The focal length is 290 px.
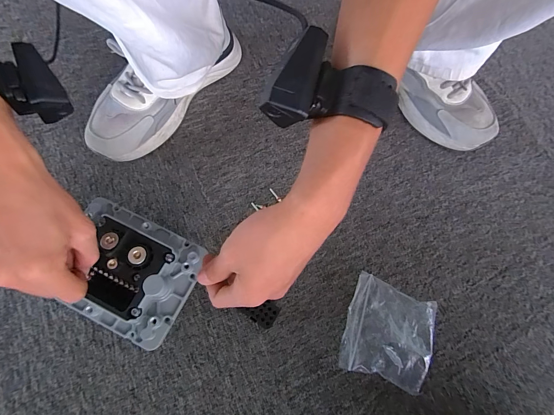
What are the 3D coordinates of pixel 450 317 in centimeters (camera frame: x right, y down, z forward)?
(21.1, 13.4, 35.4)

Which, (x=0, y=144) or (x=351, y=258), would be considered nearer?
(x=0, y=144)

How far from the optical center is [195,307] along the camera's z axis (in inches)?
13.59

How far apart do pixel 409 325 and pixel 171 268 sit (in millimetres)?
278

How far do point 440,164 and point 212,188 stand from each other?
13.02 inches

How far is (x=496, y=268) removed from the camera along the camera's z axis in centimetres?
37.3

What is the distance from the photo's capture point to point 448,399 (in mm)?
324

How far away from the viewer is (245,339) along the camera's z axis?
0.34 metres

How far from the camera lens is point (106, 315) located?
301 millimetres

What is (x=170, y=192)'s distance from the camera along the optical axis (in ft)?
1.29

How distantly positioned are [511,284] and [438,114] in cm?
24.0

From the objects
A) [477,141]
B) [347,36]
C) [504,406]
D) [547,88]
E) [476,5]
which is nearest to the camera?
[347,36]

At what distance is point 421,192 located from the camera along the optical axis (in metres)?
0.41

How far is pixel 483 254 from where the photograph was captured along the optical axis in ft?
1.24

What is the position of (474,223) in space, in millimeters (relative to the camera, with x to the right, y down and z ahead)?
(269, 22, 395)

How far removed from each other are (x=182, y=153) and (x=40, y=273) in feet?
0.77

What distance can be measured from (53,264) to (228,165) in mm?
234

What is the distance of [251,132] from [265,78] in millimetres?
105

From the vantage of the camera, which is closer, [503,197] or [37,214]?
[37,214]

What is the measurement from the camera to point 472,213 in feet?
1.31

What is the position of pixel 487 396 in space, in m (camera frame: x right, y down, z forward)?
(0.237, 0.213, 0.327)

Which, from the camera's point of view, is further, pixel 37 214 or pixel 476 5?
pixel 476 5

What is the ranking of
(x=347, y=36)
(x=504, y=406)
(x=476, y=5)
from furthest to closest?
(x=504, y=406), (x=476, y=5), (x=347, y=36)
